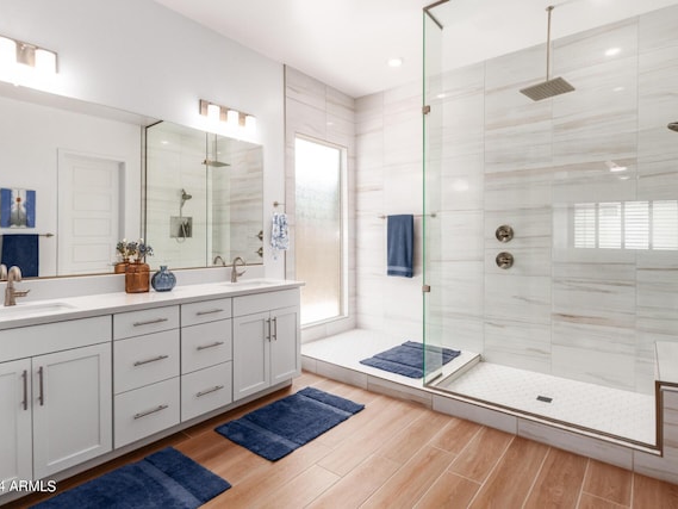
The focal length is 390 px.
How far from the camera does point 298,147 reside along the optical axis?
12.2 feet

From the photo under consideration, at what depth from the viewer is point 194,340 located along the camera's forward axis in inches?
88.5

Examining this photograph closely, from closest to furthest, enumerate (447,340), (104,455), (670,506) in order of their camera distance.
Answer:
1. (670,506)
2. (104,455)
3. (447,340)

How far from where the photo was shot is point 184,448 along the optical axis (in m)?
2.11

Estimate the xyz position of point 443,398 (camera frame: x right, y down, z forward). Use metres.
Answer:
(0.67, 0.92, 2.47)

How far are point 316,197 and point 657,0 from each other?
291 cm

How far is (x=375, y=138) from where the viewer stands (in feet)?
13.4

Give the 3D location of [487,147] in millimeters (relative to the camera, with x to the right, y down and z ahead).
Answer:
(1207, -867, 3107)

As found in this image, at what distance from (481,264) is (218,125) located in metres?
2.33

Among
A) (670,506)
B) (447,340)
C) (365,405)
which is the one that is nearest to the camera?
(670,506)

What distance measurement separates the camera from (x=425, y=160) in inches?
111

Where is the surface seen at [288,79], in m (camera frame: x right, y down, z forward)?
(-0.44, -1.55, 3.47)

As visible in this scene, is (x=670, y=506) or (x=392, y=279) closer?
(x=670, y=506)

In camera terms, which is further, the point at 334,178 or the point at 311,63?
the point at 334,178

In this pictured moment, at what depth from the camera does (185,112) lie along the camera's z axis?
2757 mm

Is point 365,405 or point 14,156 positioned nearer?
point 14,156

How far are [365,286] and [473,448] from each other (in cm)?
232

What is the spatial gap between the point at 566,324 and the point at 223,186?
2773 mm

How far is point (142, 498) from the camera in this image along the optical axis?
1.69 m

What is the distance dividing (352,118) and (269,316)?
2514 mm

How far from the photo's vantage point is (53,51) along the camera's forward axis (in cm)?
216

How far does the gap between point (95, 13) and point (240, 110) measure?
104cm

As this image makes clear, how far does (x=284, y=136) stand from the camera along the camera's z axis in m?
3.44
